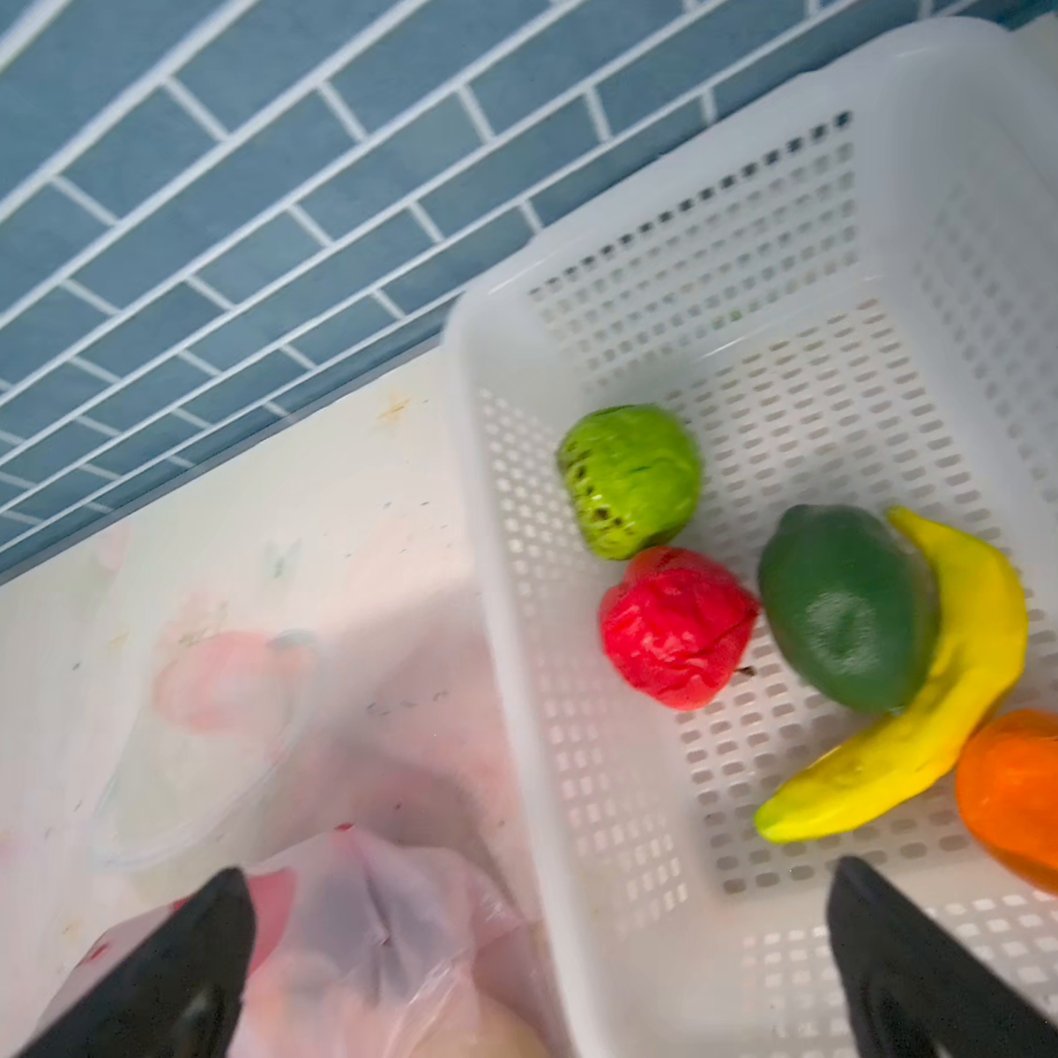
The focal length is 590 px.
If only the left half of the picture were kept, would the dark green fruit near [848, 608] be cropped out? yes
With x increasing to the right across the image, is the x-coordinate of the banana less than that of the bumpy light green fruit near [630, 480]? no
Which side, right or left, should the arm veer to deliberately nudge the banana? right
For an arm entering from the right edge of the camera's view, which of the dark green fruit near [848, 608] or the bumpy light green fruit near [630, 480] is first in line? the dark green fruit
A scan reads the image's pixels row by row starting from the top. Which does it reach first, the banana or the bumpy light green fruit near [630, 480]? the bumpy light green fruit
